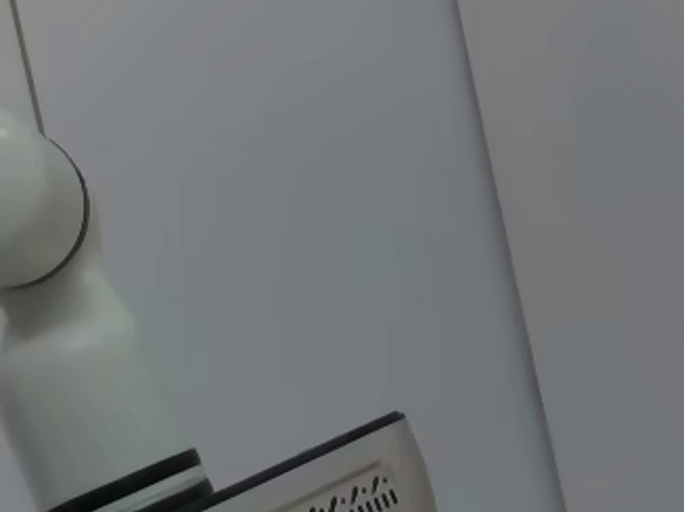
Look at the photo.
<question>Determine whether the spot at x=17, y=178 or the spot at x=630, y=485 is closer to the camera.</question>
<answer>The spot at x=17, y=178.</answer>
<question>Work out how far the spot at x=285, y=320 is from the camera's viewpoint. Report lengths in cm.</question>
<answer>94.9 cm.</answer>
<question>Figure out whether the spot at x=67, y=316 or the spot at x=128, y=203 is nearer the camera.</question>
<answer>The spot at x=67, y=316.</answer>
